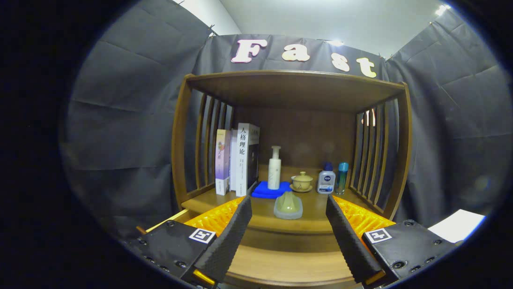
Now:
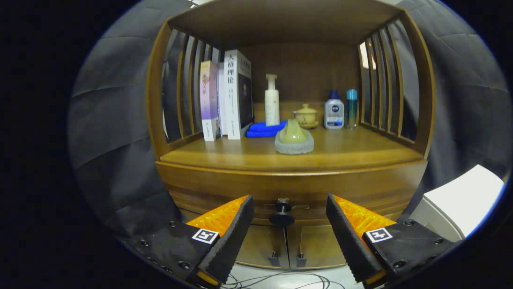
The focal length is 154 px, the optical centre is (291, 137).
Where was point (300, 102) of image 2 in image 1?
[298, 169]
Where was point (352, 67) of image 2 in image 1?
[349, 134]
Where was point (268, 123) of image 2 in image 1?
[269, 186]
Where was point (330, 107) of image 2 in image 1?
[323, 177]
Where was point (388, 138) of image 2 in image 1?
[366, 205]
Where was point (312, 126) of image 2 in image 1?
[306, 191]
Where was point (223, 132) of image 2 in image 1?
[232, 188]
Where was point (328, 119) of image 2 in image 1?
[320, 186]
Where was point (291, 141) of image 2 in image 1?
[285, 211]
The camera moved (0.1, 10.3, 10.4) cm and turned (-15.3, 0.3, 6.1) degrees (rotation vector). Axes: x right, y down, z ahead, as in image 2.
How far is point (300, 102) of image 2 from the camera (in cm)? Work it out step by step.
Match in image 1: (298, 169)
Lens distortion: too large to triangulate
Depth by eye ≈ 53.7 cm
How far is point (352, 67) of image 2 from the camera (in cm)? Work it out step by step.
Match in image 1: (349, 134)
Lens distortion: too large to triangulate
Depth by eye ≈ 49.7 cm
